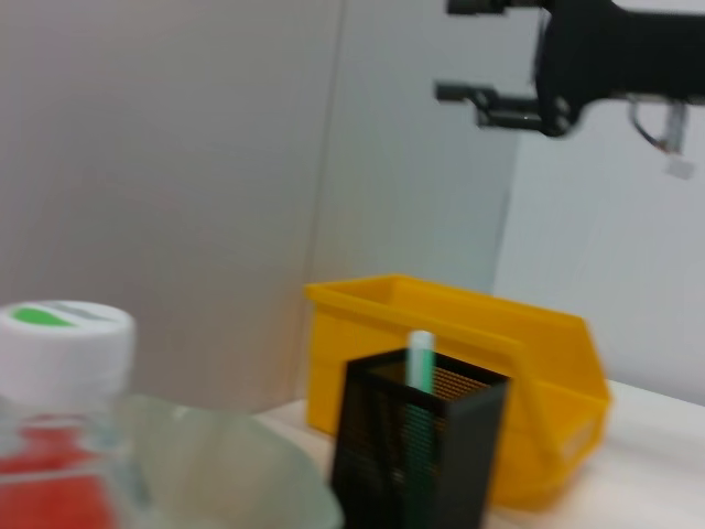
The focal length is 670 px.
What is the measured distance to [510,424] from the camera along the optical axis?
0.451 m

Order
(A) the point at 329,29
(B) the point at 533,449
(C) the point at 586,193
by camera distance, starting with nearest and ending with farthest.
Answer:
(B) the point at 533,449, (A) the point at 329,29, (C) the point at 586,193

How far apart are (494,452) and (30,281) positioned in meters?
0.287

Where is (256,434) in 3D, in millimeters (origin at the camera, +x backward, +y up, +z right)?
(-406, -101, -54)

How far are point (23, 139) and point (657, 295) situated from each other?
72.1 cm

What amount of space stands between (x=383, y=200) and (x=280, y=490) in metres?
0.355

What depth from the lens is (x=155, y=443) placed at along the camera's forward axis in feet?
1.362

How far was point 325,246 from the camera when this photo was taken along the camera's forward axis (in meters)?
0.602

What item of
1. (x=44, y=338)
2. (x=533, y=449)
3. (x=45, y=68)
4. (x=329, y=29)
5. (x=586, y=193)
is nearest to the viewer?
(x=44, y=338)

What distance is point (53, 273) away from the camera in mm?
400

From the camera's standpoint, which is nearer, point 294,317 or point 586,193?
point 294,317

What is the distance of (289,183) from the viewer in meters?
0.545

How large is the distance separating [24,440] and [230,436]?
26.4cm

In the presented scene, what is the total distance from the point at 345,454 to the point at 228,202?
210 millimetres

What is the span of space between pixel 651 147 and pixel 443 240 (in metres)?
0.276

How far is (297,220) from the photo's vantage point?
1.849 feet

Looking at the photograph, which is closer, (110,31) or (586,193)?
(110,31)

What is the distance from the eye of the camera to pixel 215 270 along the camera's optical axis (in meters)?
0.501

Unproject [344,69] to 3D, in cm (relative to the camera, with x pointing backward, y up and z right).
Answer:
(-57.0, 16.7, -0.1)

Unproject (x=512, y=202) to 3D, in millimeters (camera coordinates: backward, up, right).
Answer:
(-905, 87, 225)

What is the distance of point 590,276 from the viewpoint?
0.860 meters

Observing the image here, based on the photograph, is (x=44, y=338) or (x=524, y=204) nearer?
(x=44, y=338)

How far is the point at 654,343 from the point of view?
82.6cm
